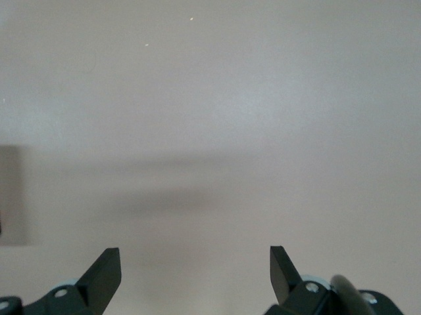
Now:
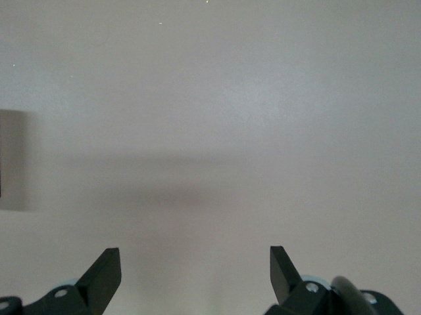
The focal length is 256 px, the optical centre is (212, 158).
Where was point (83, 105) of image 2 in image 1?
[77, 133]
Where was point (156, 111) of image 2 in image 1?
[150, 133]
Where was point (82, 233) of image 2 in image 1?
[87, 262]
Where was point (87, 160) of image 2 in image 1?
[86, 188]
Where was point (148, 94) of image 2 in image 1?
[141, 117]
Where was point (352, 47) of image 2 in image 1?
[343, 50]
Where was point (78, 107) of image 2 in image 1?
[72, 136]
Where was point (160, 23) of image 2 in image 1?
[147, 45]
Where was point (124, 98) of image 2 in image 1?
[117, 122]
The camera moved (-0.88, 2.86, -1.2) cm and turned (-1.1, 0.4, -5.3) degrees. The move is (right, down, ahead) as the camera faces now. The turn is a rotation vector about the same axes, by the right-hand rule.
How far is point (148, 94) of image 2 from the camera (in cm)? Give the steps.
Same point in image 1: (141, 117)
Lens distortion: small
Without the rotation = (141, 117) rotated by (1.1, -0.4, 5.3) degrees = (143, 105)
Parallax in y = 105 − 94 = 11 px
Pixels from centre = 105 − 158 = -53 px
Depth = (focal length × move down − pixels from centre × move ahead) ÷ parallax = (256 × 2.86 − (-53) × (-1.2)) ÷ 11 = (732.16 − 63.6) ÷ 11 = 668.56 ÷ 11 = 60.8 cm
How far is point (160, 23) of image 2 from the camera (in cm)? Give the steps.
Same point in image 1: (147, 45)
Lens distortion: small
Without the rotation = (147, 45) rotated by (1.1, -0.4, 5.3) degrees = (156, 33)
Parallax in y = 33 − 23 = 10 px
Pixels from centre = 33 − 158 = -125 px
Depth = (focal length × move down − pixels from centre × move ahead) ÷ parallax = (256 × 2.86 − (-125) × (-1.2)) ÷ 10 = (732.16 − 150) ÷ 10 = 582.16 ÷ 10 = 58.2 cm
